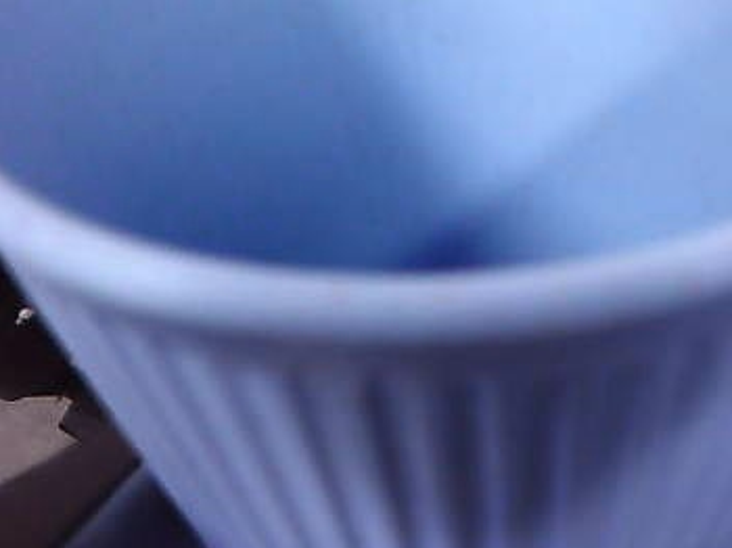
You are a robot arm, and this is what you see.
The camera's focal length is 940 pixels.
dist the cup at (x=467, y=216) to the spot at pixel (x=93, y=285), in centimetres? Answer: 8.4 cm
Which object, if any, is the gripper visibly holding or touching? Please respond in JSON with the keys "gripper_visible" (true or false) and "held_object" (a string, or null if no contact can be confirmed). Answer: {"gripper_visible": false, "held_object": null}
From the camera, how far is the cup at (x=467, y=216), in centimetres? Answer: 13.3 cm
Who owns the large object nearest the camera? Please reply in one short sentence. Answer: The photograph does not show who owns it, so I cannot tell.
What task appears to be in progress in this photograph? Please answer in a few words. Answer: Unclear; possibly handling a container.
